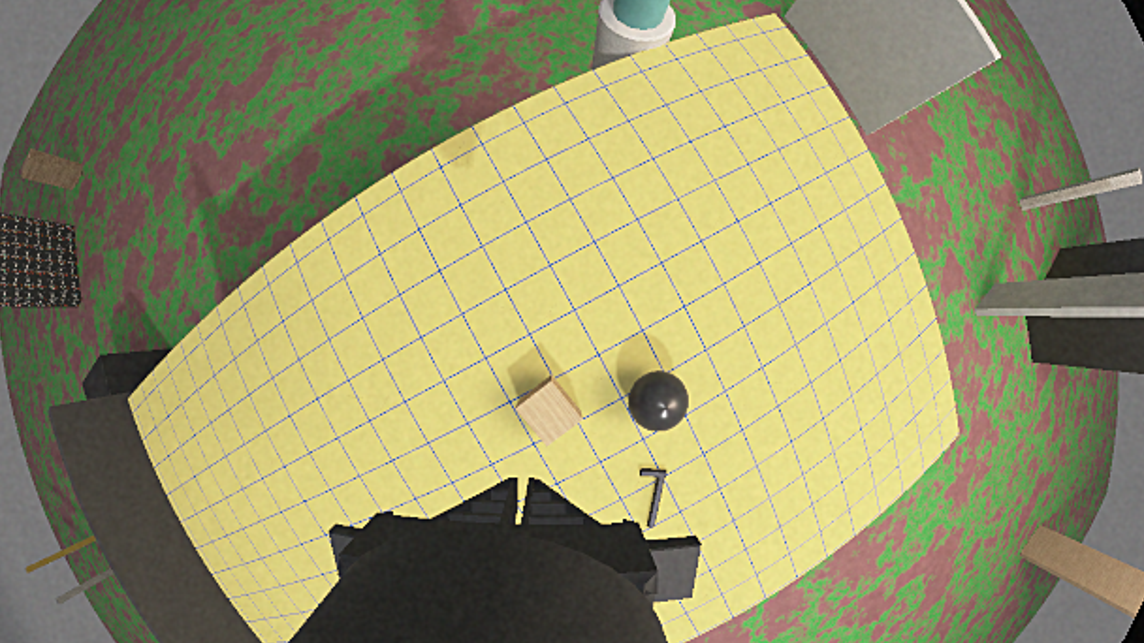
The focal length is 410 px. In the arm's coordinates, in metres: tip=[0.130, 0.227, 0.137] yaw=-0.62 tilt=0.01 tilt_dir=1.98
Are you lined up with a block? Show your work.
Block: pixel (548, 410)
Spot straight below the gripper: (542, 398)
Gap right in the picture ≈ 0.005 m
Gap up in the picture ≈ -0.012 m
Picture right, in the arm's axes = (cos(yaw), sin(yaw)) = (cos(-0.62), sin(-0.62)) = (0.814, -0.581)
Picture up, in the arm's axes = (-sin(yaw), cos(yaw)) = (0.581, 0.814)
Move = gap right × picture right + gap up × picture up = 0.005 × (0.814, -0.581) + (-0.012) × (0.581, 0.814) = (-0.003, -0.013) m
Target = tip + move = (0.130, 0.227) + (-0.003, -0.013) = (0.127, 0.214) m
Distance to move = √((-0.003)² + (-0.013)²) = 0.013 m
Lined up (within 0.02 m)? 0.013 < 0.02, so yes
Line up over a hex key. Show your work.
Hex key: pixel (655, 493)
Spot straight below the gripper: (542, 398)
Gap right in the picture ≈ 0.113 m
Gap up in the picture ≈ -0.111 m
Picture right, in the arm's axes = (cos(yaw), sin(yaw)) = (cos(-0.62), sin(-0.62)) = (0.814, -0.581)
Picture up, in the arm's axes = (-sin(yaw), cos(yaw)) = (0.581, 0.814)
Move = gap right × picture right + gap up × picture up = 0.113 × (0.814, -0.581) + (-0.111) × (0.581, 0.814) = (0.027, -0.156) m
Target = tip + move = (0.130, 0.227) + (0.027, -0.156) = (0.157, 0.071) m
Distance to move = √(0.027² + (-0.156)²) = 0.158 m
Lined up before moving (within 0.02 m)? 0.158 ≥ 0.02, so no
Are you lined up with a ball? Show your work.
Ball: pixel (657, 401)
Spot straight below the gripper: (542, 398)
Gap right in the picture ≈ 0.099 m
Gap up in the picture ≈ -0.002 m
Picture right, in the arm's axes = (cos(yaw), sin(yaw)) = (cos(-0.62), sin(-0.62)) = (0.814, -0.581)
Picture up, in the arm's axes = (-sin(yaw), cos(yaw)) = (0.581, 0.814)
Move = gap right × picture right + gap up × picture up = 0.099 × (0.814, -0.581) + (-0.002) × (0.581, 0.814) = (0.079, -0.059) m
Target = tip + move = (0.130, 0.227) + (0.079, -0.059) = (0.209, 0.168) m
Distance to move = √(0.079² + (-0.059)²) = 0.099 m
Lined up (within 0.02 m)? 0.099 ≥ 0.02, so no
